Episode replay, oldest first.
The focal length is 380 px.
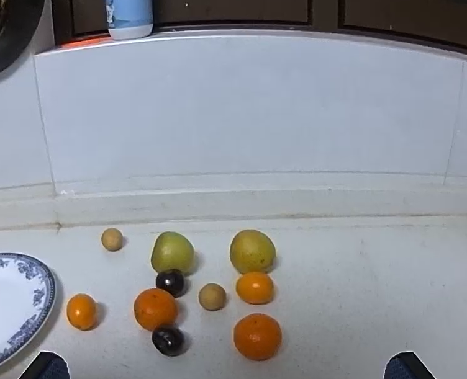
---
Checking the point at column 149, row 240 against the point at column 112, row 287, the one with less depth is the point at column 112, row 287.
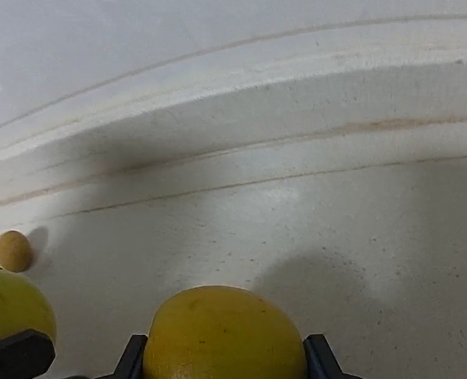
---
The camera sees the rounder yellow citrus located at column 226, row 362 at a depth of 8.8 centimeters.
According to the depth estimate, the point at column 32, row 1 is 16.9 centimeters from the camera.
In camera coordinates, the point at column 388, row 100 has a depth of 19.5 centimeters.
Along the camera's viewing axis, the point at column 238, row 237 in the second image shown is 19.3 centimeters out.
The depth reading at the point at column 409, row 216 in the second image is 17.2 centimeters.
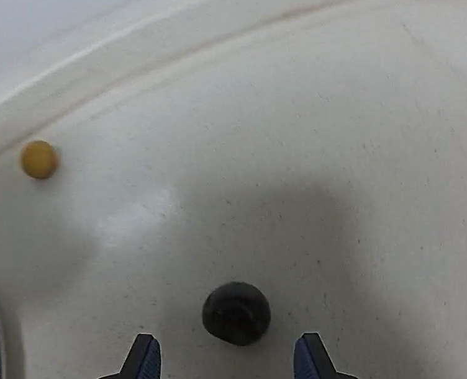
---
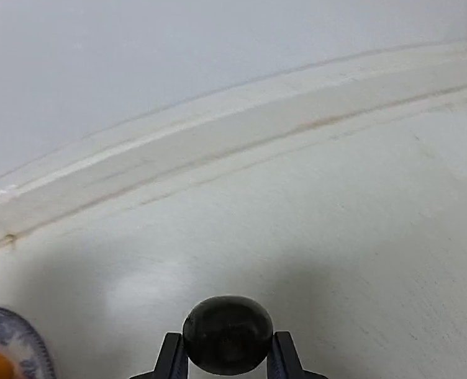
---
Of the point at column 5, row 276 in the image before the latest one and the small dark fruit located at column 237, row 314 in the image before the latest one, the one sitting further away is the point at column 5, row 276 in the image before the latest one.
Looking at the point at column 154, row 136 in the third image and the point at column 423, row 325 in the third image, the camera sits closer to the point at column 423, row 325 in the third image.
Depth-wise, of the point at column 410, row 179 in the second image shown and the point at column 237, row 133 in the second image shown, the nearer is the point at column 410, row 179 in the second image shown.
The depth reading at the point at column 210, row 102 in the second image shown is 20.9 centimeters.
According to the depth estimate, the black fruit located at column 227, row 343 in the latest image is 10.6 centimeters from the camera.
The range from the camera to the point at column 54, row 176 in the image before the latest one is 25.7 centimeters.
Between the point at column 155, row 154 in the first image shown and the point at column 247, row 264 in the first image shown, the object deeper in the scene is the point at column 155, row 154 in the first image shown.
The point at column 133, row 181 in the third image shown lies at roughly 23.4 centimeters from the camera.
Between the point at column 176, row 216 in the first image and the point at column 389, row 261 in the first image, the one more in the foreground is the point at column 389, row 261 in the first image.
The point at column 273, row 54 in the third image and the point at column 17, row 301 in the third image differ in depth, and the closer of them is the point at column 17, row 301 in the third image.
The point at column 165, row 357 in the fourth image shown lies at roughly 9.9 centimeters from the camera.
